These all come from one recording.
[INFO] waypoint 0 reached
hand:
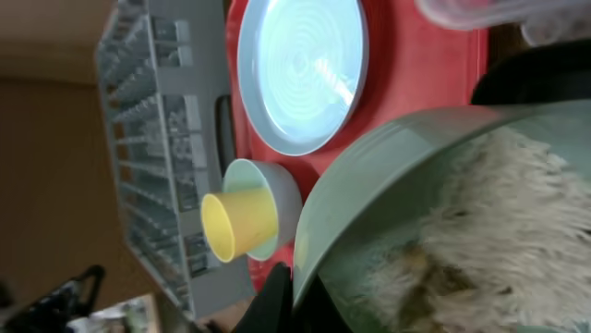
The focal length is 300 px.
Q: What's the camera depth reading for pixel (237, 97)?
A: Estimated at 393 mm.
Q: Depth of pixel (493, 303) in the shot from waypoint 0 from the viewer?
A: I'd say 129 mm.
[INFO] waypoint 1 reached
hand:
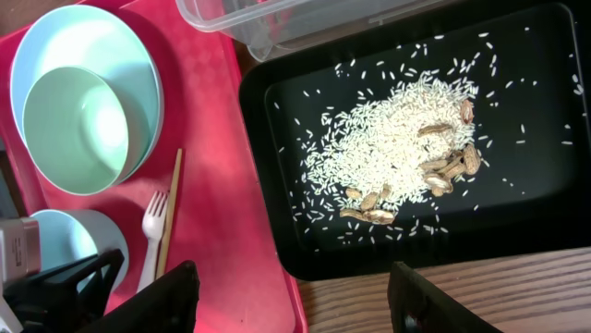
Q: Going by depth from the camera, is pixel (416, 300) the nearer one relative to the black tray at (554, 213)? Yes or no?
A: yes
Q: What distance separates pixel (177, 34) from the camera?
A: I'd estimate 292 mm.
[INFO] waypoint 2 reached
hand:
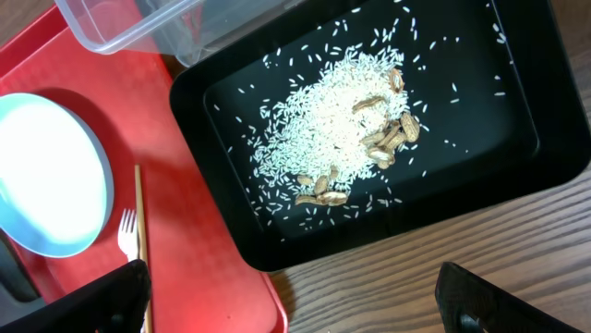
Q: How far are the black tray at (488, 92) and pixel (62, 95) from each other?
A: 412 mm or so.
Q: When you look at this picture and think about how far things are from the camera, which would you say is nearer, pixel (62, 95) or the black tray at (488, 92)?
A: Closer: the black tray at (488, 92)
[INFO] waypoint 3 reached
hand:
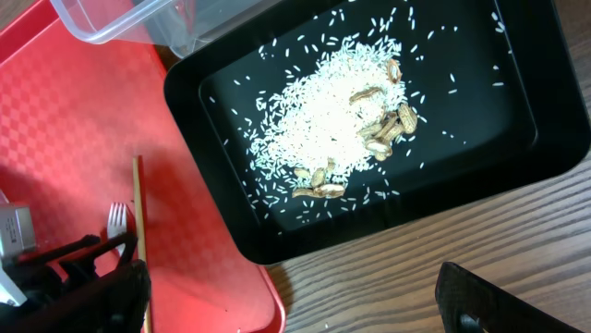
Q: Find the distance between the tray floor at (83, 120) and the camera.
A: 316 mm, roughly.
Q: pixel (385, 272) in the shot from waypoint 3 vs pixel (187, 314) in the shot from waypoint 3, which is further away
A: Pixel (187, 314) in the shot from waypoint 3.
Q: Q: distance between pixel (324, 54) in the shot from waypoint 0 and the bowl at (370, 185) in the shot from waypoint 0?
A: The distance is about 221 mm.
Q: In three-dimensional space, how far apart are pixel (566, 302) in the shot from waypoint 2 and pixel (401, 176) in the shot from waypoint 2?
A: 175 mm or so.
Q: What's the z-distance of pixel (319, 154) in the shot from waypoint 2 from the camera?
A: Somewhere near 269 mm.
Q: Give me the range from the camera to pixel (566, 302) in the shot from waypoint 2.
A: 253 mm, roughly.
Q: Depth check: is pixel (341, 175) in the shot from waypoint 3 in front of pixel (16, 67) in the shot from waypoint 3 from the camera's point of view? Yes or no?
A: yes
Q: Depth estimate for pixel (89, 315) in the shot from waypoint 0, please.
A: About 436 mm from the camera.
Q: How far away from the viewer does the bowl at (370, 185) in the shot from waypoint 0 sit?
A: 75 mm or so.
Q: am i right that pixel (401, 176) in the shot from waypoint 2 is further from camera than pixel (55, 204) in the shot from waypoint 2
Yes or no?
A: no
